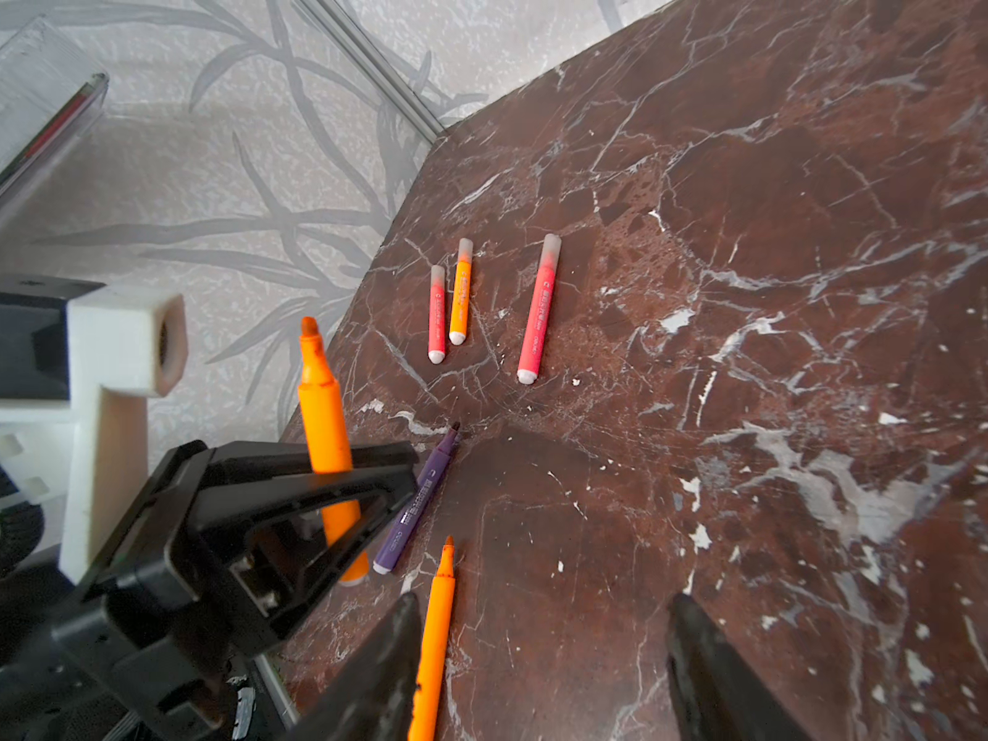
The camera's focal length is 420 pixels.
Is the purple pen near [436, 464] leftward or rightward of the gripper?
left
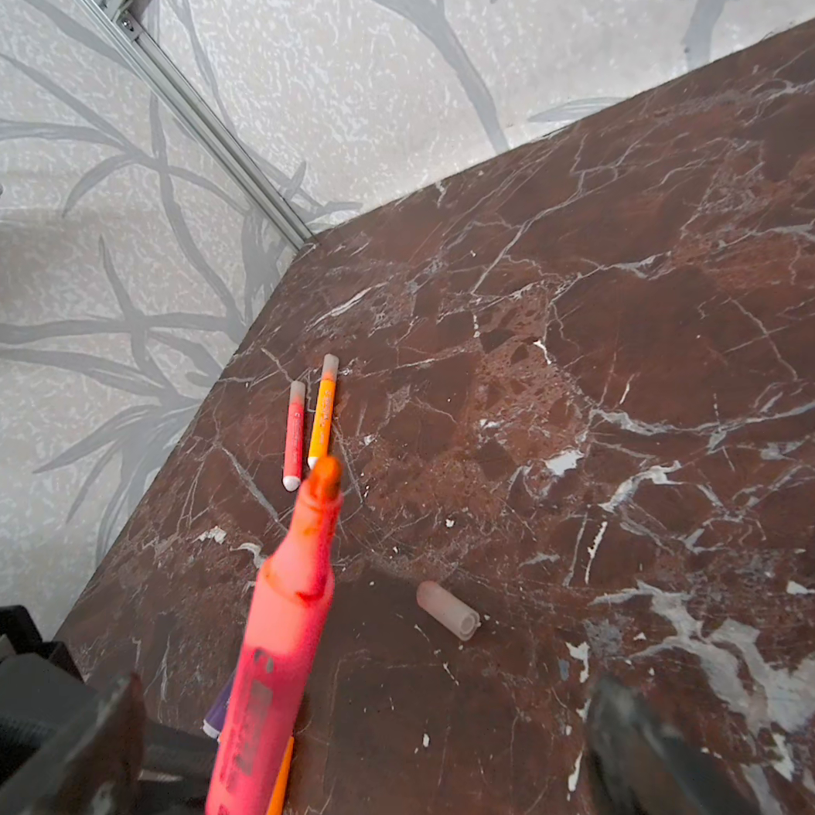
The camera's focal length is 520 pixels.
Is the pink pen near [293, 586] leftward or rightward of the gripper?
left
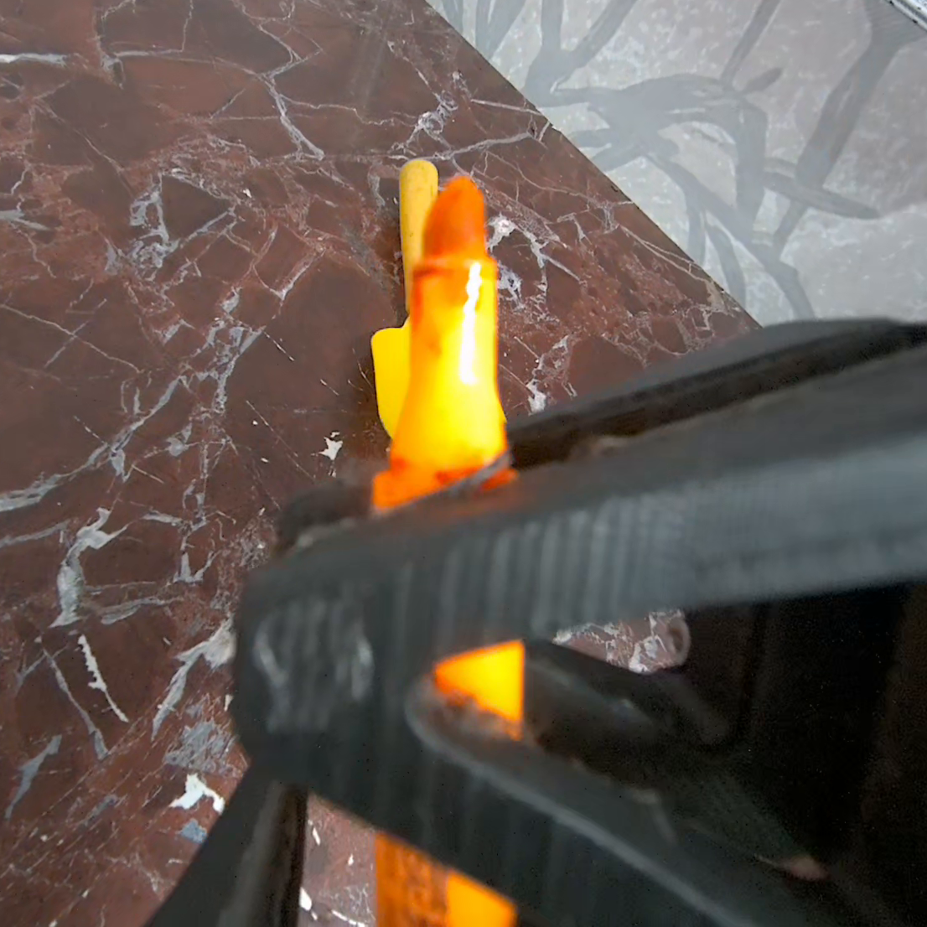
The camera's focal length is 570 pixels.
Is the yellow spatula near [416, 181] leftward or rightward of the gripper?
right
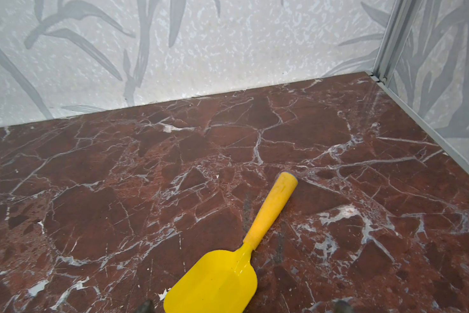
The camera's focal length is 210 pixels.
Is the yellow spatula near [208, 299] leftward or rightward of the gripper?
left
